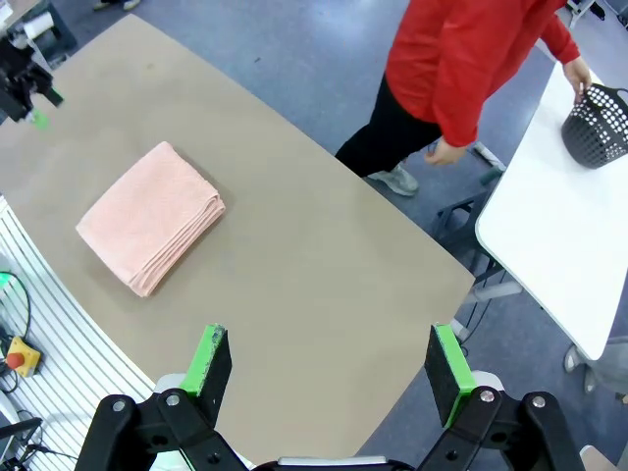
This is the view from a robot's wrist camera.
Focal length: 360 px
Measured from the camera, the spot at x=501, y=275 is 165.1cm away.
Looking through the camera, the spot at x=533, y=257 is about 80.0cm away.
Checking the spot at x=578, y=15 against the spot at x=555, y=205, the one with less depth is the spot at x=555, y=205.
The straight-line distance between the spot at x=501, y=275 and the spot at x=150, y=254 is 165.2cm.
For the spot at x=287, y=398 versus the spot at x=592, y=207, the deeper object is the spot at x=592, y=207.
From the look of it, the spot at x=150, y=254 is 60.1cm from the camera.
